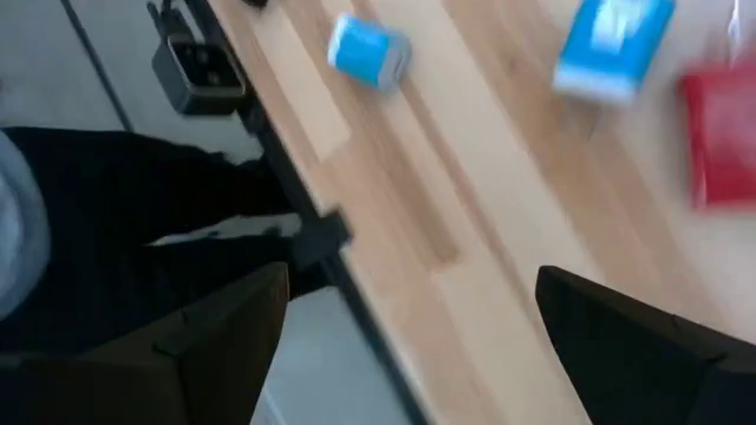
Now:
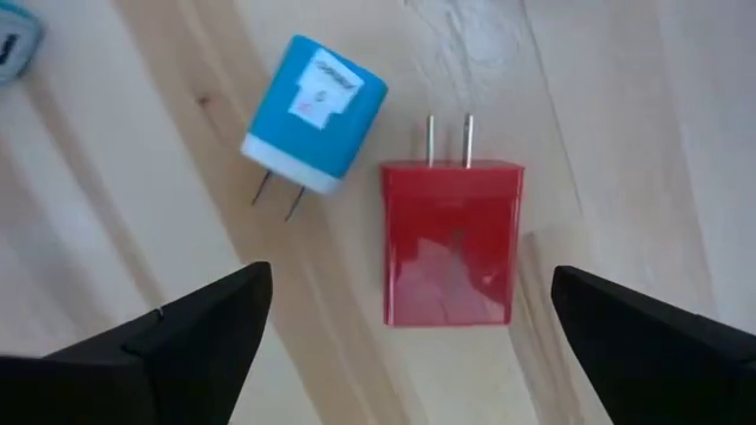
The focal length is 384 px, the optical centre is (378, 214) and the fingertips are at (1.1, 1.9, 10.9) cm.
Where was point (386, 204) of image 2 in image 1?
[691, 108]
